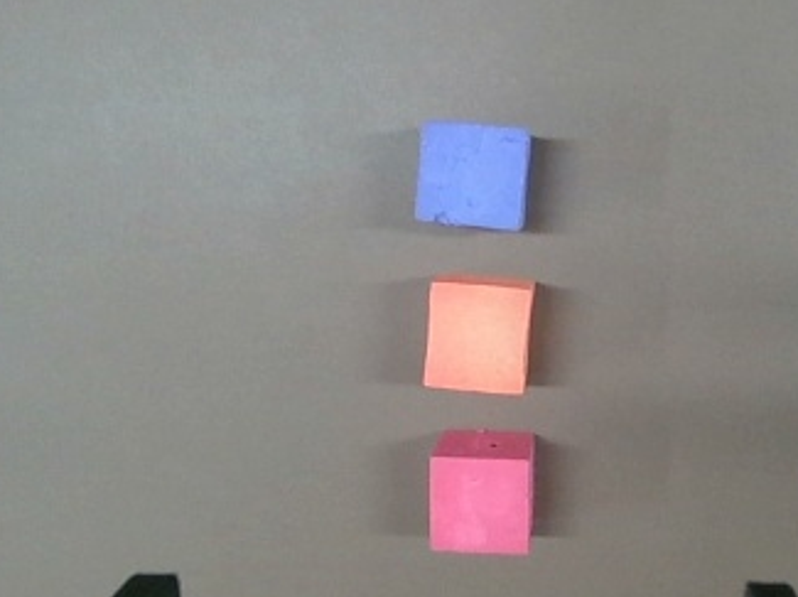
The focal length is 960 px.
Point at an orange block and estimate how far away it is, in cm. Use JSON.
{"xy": [480, 335], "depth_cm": 56.4}
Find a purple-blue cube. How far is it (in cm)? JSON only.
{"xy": [472, 175], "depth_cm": 55.1}
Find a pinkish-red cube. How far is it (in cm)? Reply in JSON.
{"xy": [484, 495], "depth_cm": 57.0}
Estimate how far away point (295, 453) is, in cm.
63.3
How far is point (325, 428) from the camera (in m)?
0.63
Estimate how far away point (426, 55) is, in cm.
60.4
